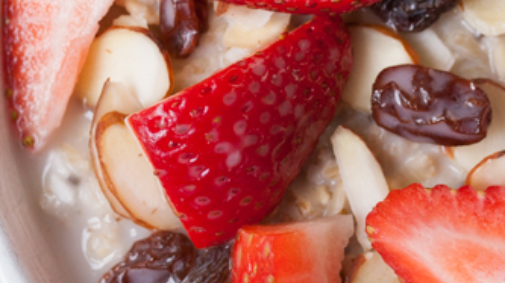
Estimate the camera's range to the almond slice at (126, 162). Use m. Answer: 0.158
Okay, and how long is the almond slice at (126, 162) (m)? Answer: 0.019
